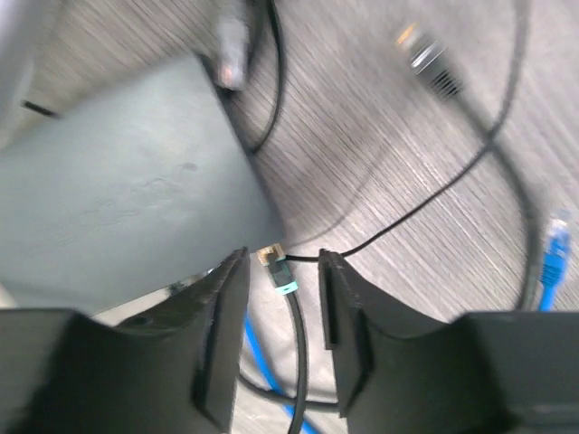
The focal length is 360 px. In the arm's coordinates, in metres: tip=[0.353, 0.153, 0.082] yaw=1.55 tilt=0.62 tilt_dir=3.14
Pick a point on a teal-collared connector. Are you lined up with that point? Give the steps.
Teal-collared connector: pixel (282, 272)
Where the gripper would land if lowered vertically: (286, 233)
Gap right in the picture ≈ -0.002 m
Gap up in the picture ≈ -0.028 m
Picture right, in the arm's axes = (cos(yaw), sin(yaw)) = (cos(1.55), sin(1.55)) = (0.021, 1.000)
Picture up, in the arm's axes = (-sin(yaw), cos(yaw)) = (-1.000, 0.021)
Move = gap right × picture right + gap up × picture up = -0.002 × (0.021, 1.000) + (-0.028) × (-1.000, 0.021) = (0.028, -0.003) m
Target = tip + move = (0.353, 0.153) + (0.028, -0.003) = (0.381, 0.150) m
Length of the move = √(0.028² + (-0.003)²) = 0.028 m
Lined up (within 0.02 m)? 0.028 ≥ 0.02, so no
